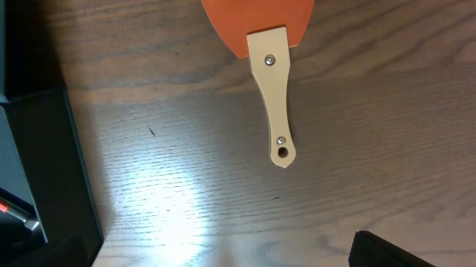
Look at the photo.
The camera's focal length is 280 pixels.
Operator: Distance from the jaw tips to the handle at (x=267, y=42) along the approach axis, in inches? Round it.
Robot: 7 in
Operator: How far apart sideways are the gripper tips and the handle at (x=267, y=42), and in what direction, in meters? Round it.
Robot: 0.04 m to the right
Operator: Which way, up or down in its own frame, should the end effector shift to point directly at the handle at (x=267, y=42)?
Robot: up
